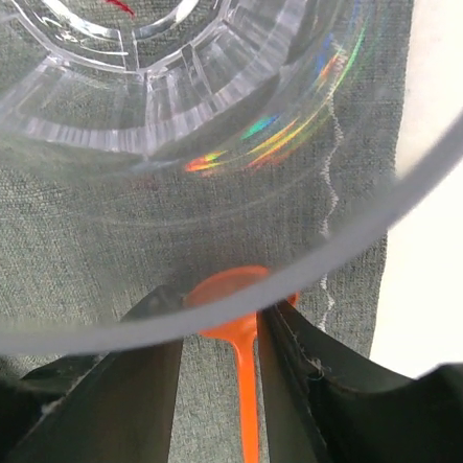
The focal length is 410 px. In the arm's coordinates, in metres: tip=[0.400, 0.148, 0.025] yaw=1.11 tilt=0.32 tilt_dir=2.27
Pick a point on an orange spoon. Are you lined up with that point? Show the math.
Orange spoon: pixel (239, 331)
Spot straight below the gripper: (217, 291)
Gap right in the image: about 0.008 m
Gap up in the image: about -0.021 m
Image right, in the arm's axes = (cos(yaw), sin(yaw)) = (cos(1.11), sin(1.11)) = (0.445, 0.896)
Image up, in the arm's axes = (-sin(yaw), cos(yaw)) = (-0.896, 0.445)
Move = gap right * image right + gap up * image up = 0.008 * (0.445, 0.896) + (-0.021) * (-0.896, 0.445) = (0.022, -0.002) m
Goal = tip + move = (0.400, 0.148) + (0.022, -0.002) = (0.422, 0.146) m
Distance to move = sqrt(0.022^2 + (-0.002)^2) = 0.022 m
Lined up (within 0.02 m)? 0.022 >= 0.02, so no
